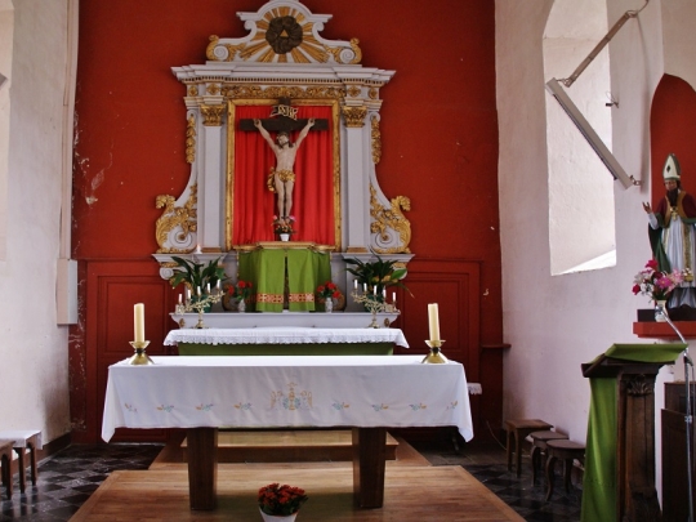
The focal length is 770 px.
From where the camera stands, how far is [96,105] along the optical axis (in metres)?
8.84

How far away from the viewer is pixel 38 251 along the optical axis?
781 cm

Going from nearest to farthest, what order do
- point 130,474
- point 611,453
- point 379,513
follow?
point 611,453, point 379,513, point 130,474

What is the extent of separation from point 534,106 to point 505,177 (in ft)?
3.57

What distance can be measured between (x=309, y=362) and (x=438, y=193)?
446 cm

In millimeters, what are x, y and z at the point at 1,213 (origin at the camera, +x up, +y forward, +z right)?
(439, 6941, -3185)

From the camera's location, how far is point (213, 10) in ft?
30.0

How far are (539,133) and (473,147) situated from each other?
1.35 metres

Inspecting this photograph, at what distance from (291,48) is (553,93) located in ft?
11.9

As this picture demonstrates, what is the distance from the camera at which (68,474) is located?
22.4 ft

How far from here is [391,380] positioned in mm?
5080

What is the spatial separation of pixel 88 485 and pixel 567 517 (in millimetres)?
3844

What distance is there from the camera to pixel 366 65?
9.26 meters

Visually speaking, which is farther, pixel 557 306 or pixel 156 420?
pixel 557 306

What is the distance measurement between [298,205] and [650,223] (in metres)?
4.42

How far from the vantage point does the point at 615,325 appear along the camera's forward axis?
20.9 ft

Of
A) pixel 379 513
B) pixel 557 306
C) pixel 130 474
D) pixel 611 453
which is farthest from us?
pixel 557 306

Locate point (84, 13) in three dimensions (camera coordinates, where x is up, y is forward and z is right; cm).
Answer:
(291, 891, -310)

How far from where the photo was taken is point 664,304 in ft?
17.2

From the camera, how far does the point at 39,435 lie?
6423 millimetres

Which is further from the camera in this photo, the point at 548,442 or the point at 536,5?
the point at 536,5

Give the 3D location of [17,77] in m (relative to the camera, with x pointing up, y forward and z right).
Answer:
(1.76, 7.24, -3.17)

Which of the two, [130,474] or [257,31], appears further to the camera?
[257,31]
